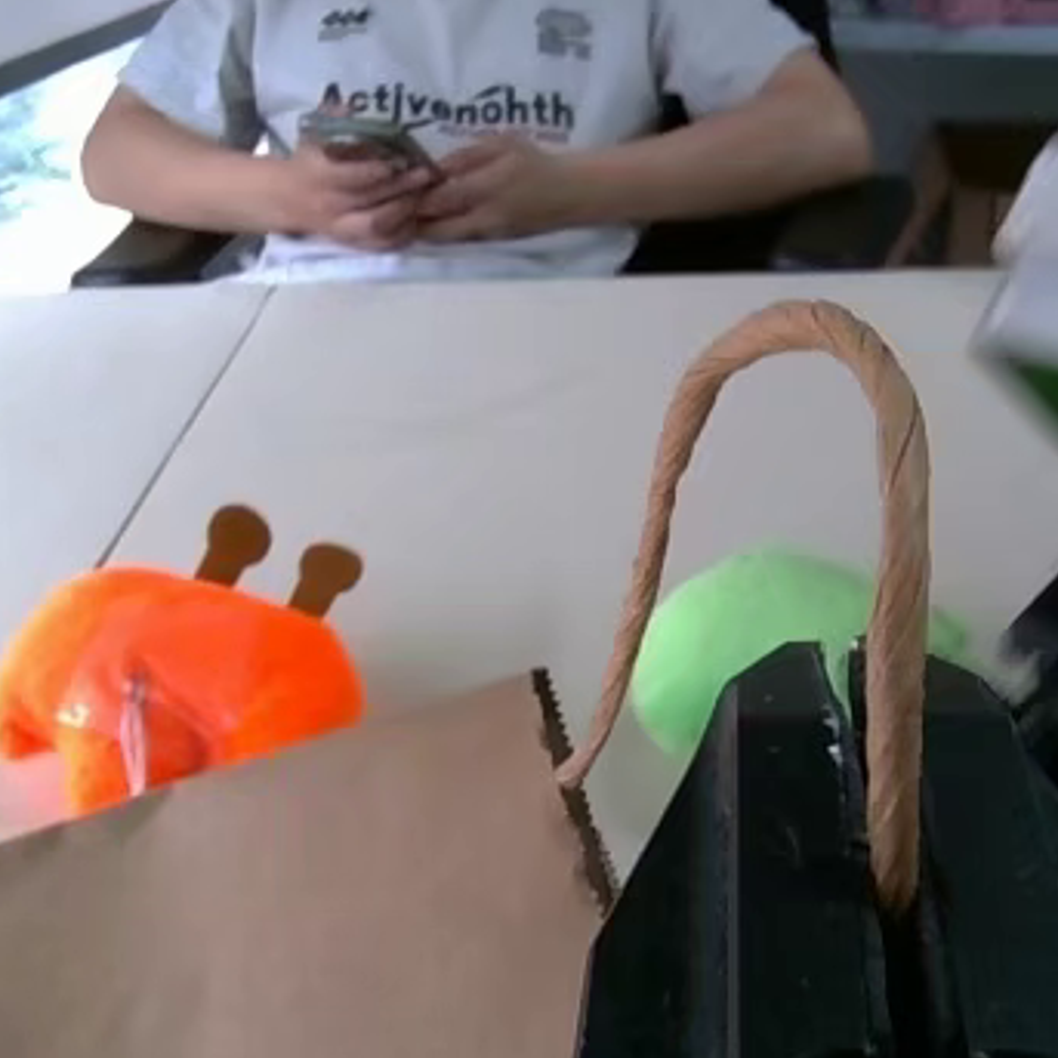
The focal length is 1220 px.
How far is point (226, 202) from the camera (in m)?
1.004
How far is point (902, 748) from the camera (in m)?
0.068
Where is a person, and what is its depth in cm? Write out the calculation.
Location: (516, 47)
Edge pixels: (123, 78), (832, 65)
Size in the image = sqrt((832 - 123)^2 + (78 - 65)^2) = 709 px
Physical size: about 61.3 cm
Depth = focal length * physical size / size in the image = 1220 * 61.3 / 709 = 105.5 cm
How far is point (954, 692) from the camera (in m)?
0.079
